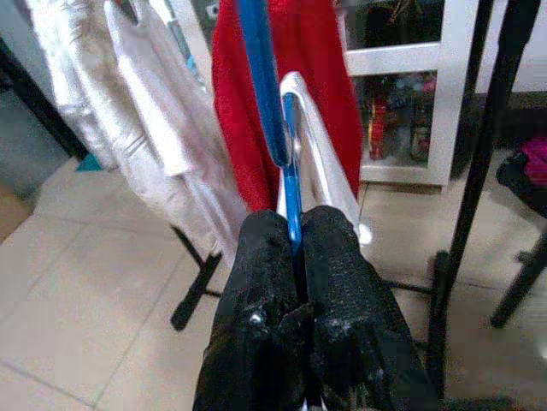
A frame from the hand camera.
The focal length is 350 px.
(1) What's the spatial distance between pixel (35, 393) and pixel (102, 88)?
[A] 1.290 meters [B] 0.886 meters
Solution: [B] 0.886 meters
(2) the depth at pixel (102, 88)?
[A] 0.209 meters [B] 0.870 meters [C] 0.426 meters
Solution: [C] 0.426 meters
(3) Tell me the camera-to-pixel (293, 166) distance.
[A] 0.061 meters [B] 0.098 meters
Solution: [B] 0.098 meters
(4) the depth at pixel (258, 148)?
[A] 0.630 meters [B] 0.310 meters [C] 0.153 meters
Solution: [B] 0.310 meters
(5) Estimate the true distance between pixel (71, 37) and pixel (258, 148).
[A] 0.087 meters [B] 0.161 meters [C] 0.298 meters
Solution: [C] 0.298 meters
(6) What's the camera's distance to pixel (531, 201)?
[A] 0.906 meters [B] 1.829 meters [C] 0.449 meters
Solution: [A] 0.906 meters
